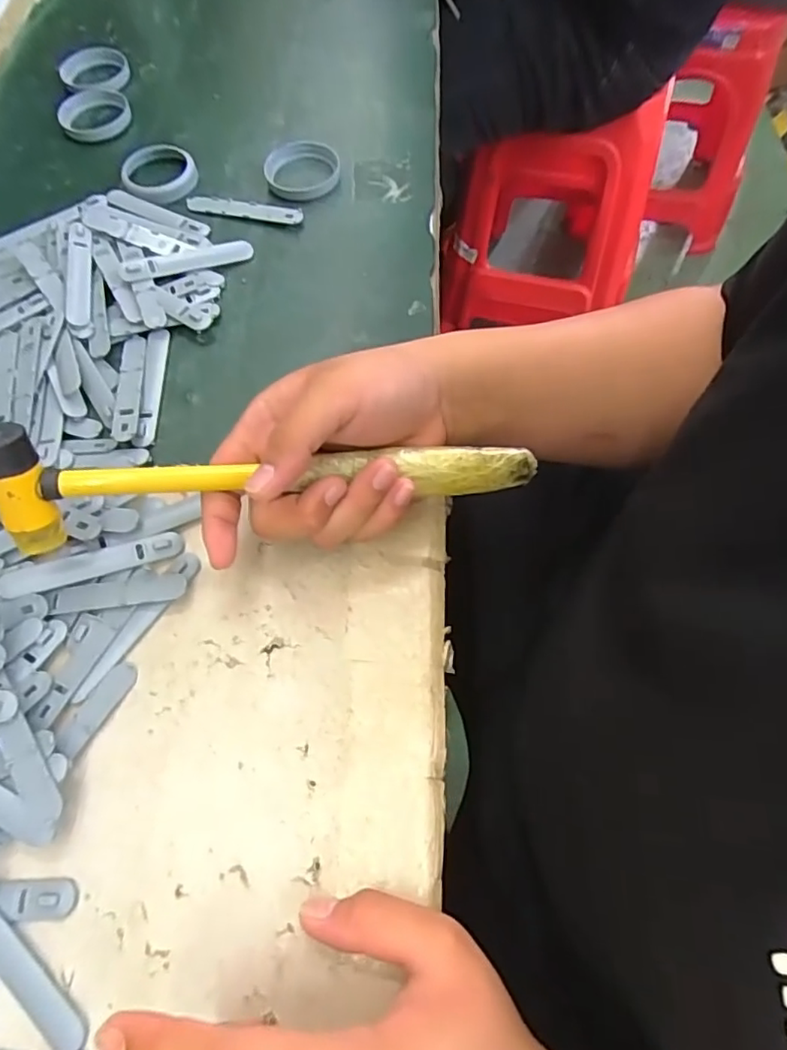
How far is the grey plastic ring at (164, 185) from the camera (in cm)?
46.9
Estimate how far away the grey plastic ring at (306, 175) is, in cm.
46.5
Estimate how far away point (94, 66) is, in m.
0.523
